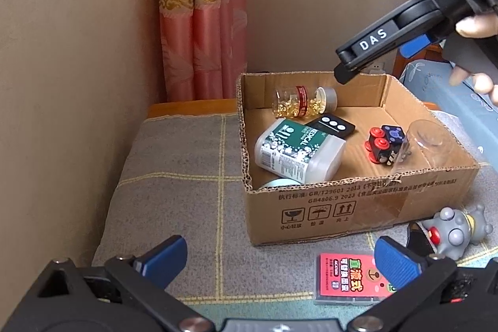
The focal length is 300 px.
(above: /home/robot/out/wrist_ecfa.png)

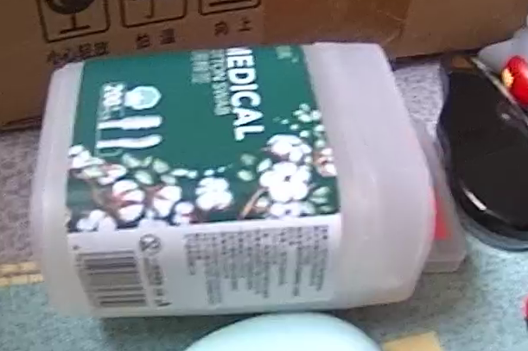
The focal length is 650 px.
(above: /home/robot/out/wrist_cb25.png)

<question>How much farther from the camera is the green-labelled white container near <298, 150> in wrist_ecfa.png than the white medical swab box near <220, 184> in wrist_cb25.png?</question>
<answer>17.1 cm</answer>
